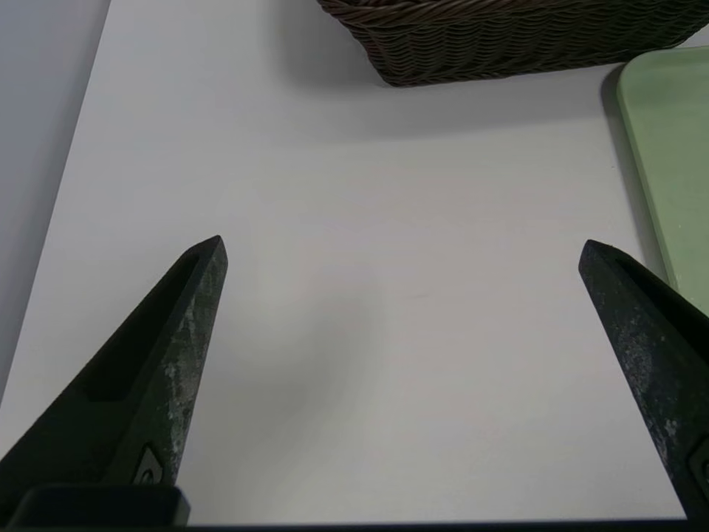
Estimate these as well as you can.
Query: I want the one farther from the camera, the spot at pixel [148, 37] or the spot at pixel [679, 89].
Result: spot at pixel [148, 37]
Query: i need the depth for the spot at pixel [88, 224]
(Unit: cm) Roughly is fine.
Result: 36
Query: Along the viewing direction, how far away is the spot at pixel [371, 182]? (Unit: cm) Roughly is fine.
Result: 34
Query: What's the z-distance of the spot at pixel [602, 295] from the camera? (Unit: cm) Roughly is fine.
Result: 11
